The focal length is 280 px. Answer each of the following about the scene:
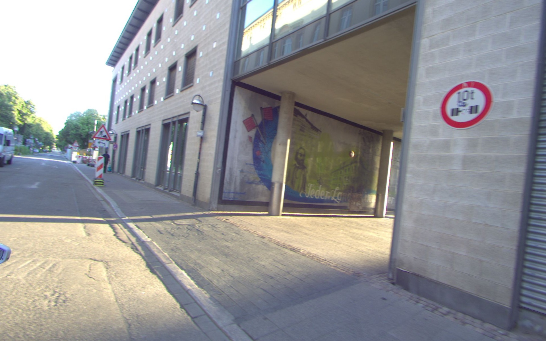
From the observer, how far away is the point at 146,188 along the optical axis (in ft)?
48.6

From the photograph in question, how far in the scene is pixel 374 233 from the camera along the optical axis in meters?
8.75

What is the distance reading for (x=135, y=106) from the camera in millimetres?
19922

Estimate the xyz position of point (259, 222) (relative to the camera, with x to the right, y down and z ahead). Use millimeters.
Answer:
(-417, 1247, 8170)

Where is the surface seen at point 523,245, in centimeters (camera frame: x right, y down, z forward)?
(270, 70, 304)

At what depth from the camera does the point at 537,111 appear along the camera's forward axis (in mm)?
3033

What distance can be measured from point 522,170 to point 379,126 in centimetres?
1086

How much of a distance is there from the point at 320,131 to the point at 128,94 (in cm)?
1788

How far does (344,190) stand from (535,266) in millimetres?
10017

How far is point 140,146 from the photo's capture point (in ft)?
58.4

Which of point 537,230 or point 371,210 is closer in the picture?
point 537,230

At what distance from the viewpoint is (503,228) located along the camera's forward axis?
10.4 ft

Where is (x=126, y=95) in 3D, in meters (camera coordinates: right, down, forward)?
(-12.28, -6.57, 23.30)

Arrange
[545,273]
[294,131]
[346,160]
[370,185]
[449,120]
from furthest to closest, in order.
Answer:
[370,185] > [346,160] > [294,131] > [449,120] > [545,273]

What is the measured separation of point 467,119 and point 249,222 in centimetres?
586

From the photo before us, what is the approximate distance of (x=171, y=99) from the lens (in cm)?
1337

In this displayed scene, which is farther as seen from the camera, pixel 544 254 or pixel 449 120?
pixel 449 120

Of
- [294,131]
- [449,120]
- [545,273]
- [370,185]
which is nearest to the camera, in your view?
[545,273]

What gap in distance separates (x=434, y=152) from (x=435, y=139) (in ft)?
0.54

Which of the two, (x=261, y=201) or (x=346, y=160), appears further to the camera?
(x=346, y=160)

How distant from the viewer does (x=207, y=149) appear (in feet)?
31.5

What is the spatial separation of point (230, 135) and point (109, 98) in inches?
1325

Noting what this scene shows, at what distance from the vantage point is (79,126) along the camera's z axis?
66.0m
